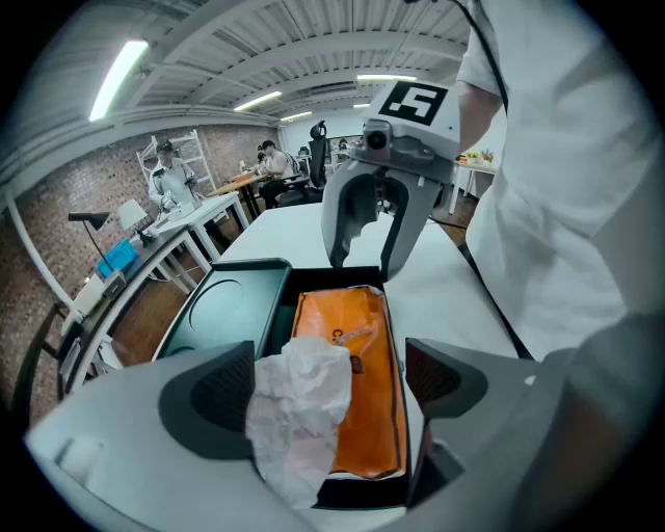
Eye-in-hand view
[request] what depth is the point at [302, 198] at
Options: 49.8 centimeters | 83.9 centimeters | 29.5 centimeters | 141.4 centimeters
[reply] 141.4 centimeters
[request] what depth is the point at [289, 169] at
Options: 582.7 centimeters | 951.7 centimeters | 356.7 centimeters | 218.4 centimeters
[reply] 218.4 centimeters
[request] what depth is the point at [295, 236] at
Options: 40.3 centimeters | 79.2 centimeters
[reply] 40.3 centimeters
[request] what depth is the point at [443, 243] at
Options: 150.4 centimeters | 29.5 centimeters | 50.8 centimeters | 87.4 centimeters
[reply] 29.5 centimeters
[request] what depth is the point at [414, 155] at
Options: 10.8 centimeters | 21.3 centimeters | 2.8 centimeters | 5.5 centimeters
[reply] 10.8 centimeters
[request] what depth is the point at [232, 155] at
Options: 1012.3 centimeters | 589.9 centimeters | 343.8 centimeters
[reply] 343.8 centimeters
